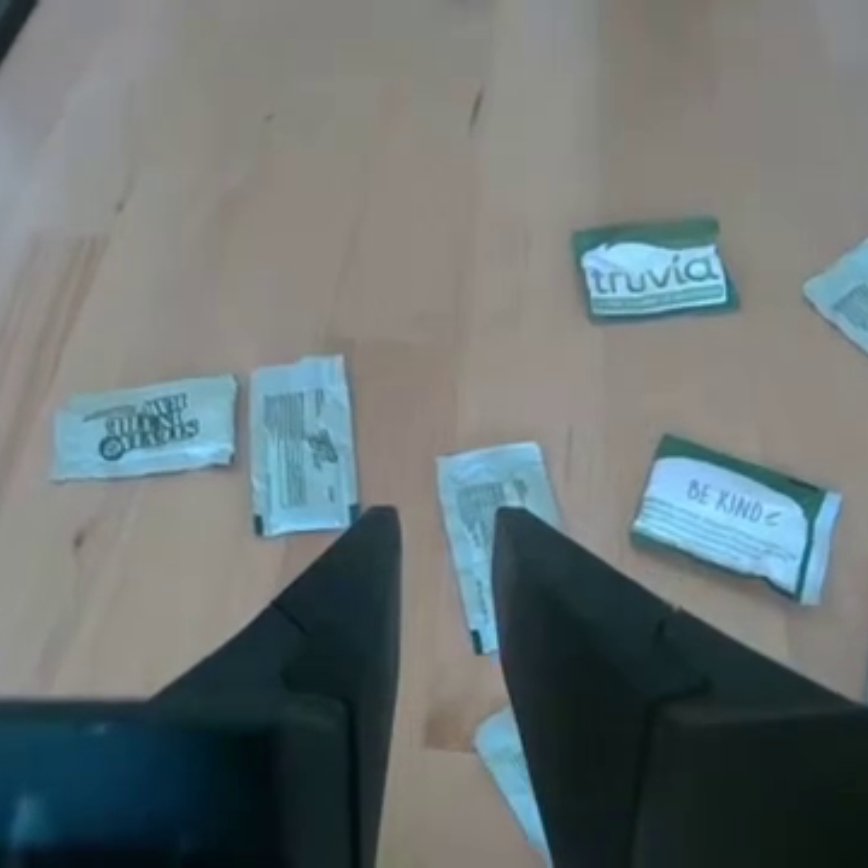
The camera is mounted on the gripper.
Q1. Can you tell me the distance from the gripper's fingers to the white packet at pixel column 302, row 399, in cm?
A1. 15.7 cm

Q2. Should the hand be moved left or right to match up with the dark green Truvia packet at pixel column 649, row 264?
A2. right

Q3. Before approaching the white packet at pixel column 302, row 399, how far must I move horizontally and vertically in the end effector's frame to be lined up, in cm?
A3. 3.4 cm left, 2.6 cm down

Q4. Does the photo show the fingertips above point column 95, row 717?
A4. yes

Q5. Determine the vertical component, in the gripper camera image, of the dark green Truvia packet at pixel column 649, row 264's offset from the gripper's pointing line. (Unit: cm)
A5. 1.4 cm up

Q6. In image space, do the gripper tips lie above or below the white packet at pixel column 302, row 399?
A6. below

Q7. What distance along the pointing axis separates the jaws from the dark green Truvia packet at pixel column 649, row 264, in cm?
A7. 18.3 cm

